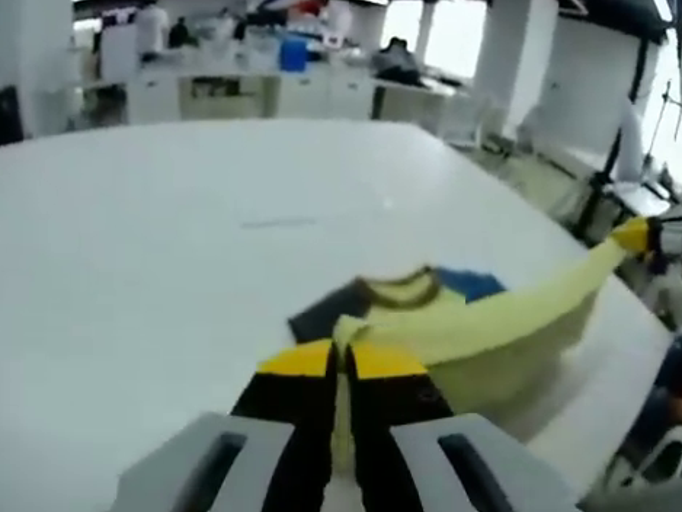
How far away from the viewer does the large white table located at (122,248) sit?
[A] 0.2 m
[B] 0.4 m
B
The point at (236,18) — depth?
[A] 2.1 m
[B] 9.5 m
[C] 4.4 m
[D] 1.0 m
C
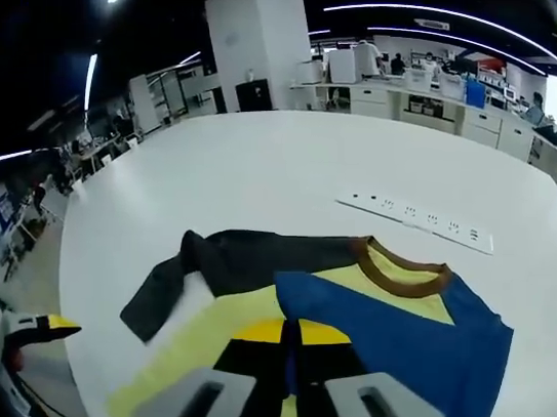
How far away from the viewer does the brown collar located at (398,269) sit?
[A] 0.8 m
[B] 0.4 m
[C] 0.2 m
[D] 0.1 m
C
The power strip located at (413,221) — depth?
[A] 0.2 m
[B] 0.3 m
B
